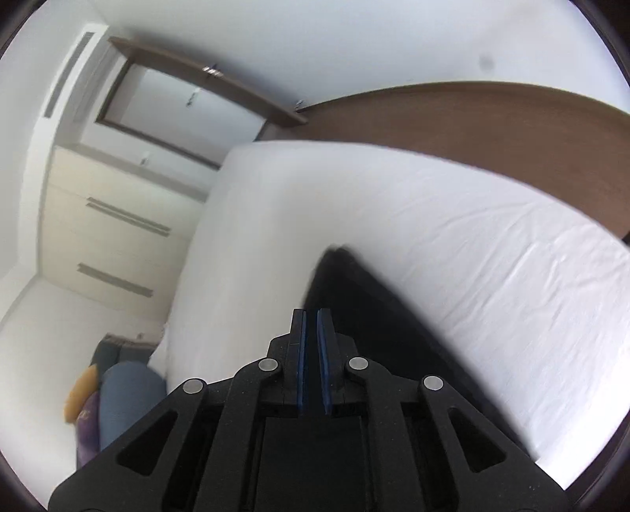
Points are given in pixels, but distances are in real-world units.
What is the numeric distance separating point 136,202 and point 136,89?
1.775m

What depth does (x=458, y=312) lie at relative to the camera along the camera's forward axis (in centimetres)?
16.2

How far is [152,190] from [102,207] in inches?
26.35

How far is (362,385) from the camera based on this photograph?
0.073m

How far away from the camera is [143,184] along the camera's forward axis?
208.4 cm

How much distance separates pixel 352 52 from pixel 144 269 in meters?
3.046

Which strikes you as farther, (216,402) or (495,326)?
(495,326)

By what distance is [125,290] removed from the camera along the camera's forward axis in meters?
2.435

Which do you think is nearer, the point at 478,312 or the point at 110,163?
the point at 478,312

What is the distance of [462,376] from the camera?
137 millimetres

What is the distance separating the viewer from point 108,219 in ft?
6.619

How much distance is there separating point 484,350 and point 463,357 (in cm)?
1.8

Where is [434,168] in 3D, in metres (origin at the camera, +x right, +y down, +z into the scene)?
(0.126, -0.089, 0.211)

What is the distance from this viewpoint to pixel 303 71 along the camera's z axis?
5.383 feet

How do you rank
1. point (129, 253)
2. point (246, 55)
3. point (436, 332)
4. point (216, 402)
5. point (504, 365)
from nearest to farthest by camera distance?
point (216, 402)
point (504, 365)
point (436, 332)
point (246, 55)
point (129, 253)

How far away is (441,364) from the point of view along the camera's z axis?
0.153 metres

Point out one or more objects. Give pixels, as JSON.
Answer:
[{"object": "bed", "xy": [472, 236]}, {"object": "brown headboard", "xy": [491, 117]}, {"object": "jeans", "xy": [365, 291]}]

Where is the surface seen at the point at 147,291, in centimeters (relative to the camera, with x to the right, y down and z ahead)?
(-204.8, 44.5, 259.8)
